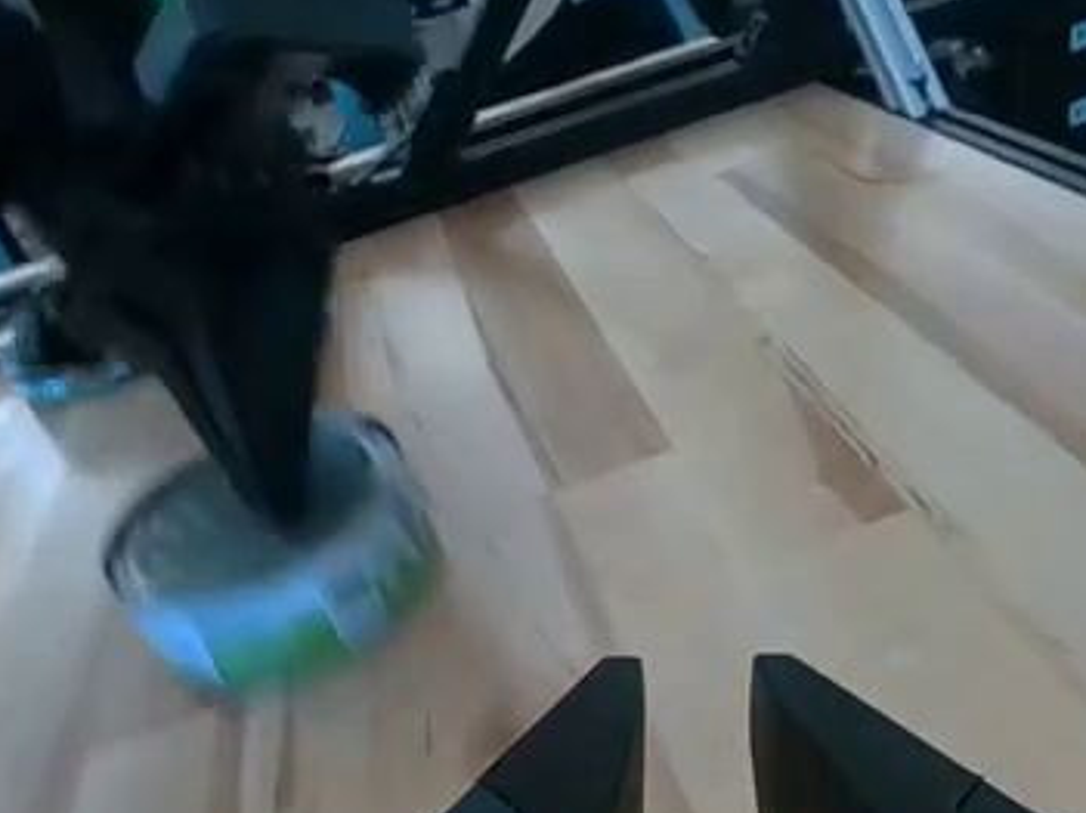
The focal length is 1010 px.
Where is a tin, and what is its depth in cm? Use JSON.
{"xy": [276, 570], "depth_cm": 26.3}
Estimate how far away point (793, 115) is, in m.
0.53
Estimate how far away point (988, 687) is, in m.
0.20
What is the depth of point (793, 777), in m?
0.09
